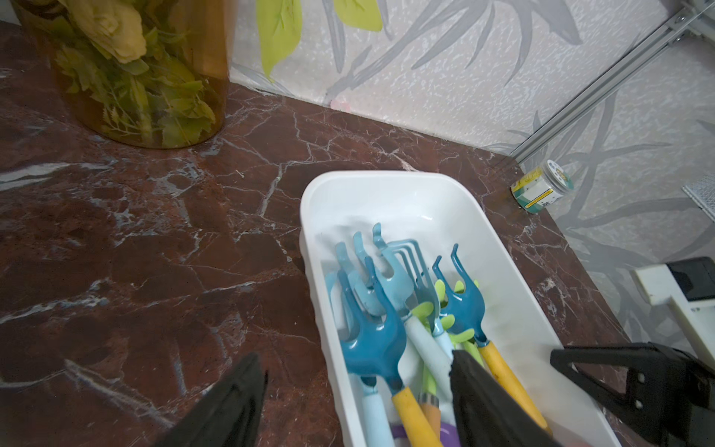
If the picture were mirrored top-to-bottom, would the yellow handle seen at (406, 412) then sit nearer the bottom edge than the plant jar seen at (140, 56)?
no
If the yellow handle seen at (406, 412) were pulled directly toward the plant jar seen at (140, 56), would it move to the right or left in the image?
left
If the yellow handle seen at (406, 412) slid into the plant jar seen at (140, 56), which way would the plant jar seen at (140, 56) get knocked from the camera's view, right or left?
left
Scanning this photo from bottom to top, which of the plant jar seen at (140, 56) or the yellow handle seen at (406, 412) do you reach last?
the plant jar
